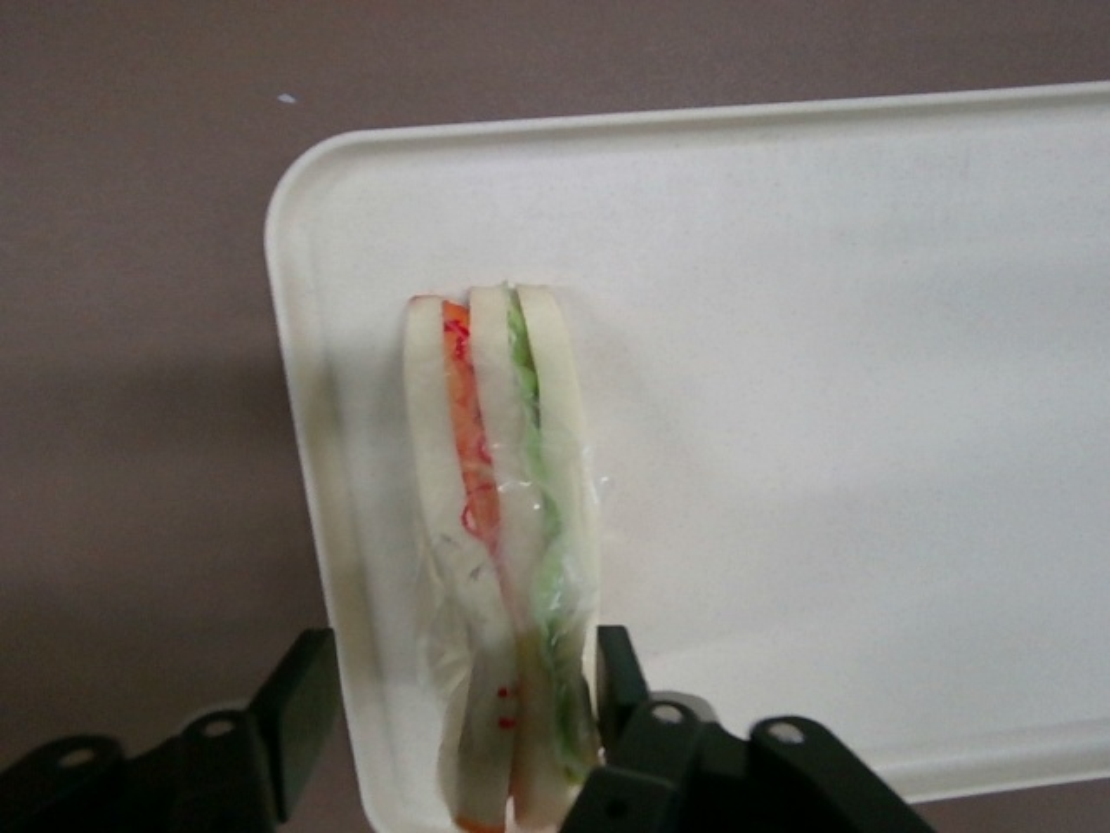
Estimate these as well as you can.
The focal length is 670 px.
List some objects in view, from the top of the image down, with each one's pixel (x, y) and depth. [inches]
white tray: [845, 367], 9.5 in
wrapped sandwich: [507, 507], 6.1 in

